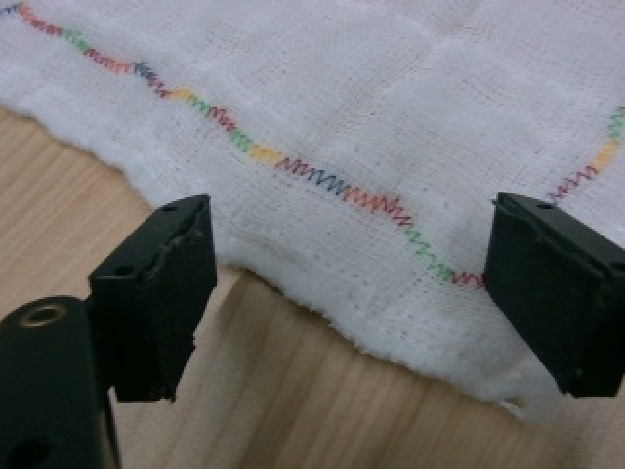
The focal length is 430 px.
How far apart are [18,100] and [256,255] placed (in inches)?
3.84

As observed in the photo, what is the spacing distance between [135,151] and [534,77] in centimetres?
12.0

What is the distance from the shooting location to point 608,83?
0.395 ft

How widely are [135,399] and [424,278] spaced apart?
0.07 m

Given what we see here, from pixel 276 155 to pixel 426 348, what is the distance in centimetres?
6.6

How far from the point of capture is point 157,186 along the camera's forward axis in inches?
4.82

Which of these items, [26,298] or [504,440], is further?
[26,298]

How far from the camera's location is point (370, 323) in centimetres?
10.4

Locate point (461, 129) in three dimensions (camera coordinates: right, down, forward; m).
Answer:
(0.043, -0.030, 0.119)

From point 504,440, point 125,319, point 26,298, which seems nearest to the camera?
point 125,319

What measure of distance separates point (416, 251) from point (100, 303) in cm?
7.4

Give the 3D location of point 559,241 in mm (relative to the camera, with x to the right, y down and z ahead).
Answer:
(43, 1, 73)

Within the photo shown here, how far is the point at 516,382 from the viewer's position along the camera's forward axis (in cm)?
9.6

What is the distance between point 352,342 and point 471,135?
0.219ft

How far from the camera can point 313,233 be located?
0.11 metres

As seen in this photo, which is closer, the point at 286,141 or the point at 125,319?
the point at 125,319

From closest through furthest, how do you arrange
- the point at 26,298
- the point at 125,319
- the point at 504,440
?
the point at 125,319
the point at 504,440
the point at 26,298

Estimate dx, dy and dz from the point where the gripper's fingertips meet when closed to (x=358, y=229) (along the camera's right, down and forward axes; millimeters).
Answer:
(4, 3, 5)

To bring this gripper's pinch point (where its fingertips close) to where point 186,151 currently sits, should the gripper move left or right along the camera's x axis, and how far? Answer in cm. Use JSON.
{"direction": "left", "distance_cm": 4.5}

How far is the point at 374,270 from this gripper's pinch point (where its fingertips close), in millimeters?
16

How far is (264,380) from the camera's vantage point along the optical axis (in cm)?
10.2

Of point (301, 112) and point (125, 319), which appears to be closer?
point (125, 319)

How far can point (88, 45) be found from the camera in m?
0.14

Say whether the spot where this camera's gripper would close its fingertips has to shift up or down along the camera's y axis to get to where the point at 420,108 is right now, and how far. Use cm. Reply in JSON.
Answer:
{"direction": "up", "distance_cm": 3.2}

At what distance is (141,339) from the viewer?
6.9 cm

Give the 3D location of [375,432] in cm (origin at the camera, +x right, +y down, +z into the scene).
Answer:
(1.4, 4.5, 9.5)

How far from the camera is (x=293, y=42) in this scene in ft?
0.45
